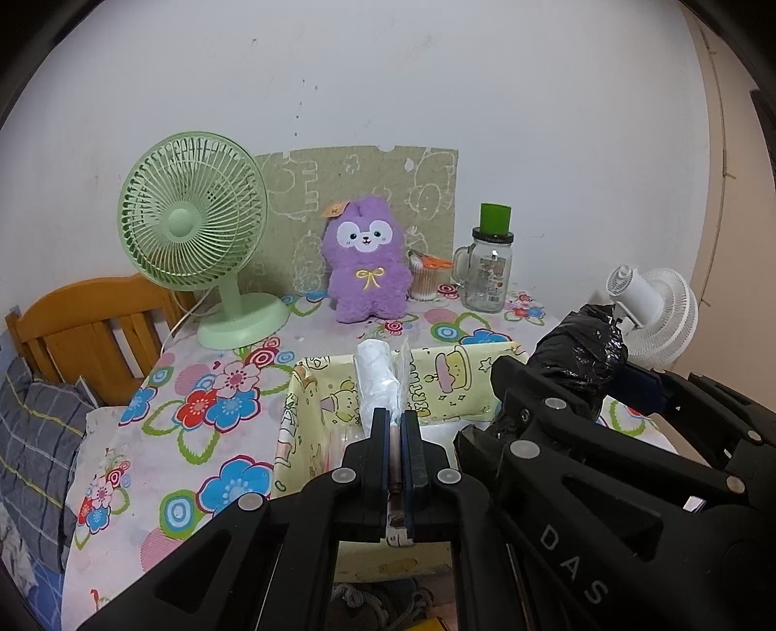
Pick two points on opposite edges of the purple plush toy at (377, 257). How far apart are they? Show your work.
True size ≈ 12.1 cm
Edges: (330, 265), (403, 254)
Apparent size = √((403 - 330)² + (265 - 254)²) = 74 px
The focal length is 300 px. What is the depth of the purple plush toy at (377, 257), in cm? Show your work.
Depth = focal length × true size / apparent size = 300 × 12.1 / 74 = 49.1 cm
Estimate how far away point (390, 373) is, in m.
0.141
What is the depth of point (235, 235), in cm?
31.7
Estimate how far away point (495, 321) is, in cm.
48.5
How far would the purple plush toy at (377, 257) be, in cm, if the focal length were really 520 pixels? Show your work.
Depth = focal length × true size / apparent size = 520 × 12.1 / 74 = 85.0 cm
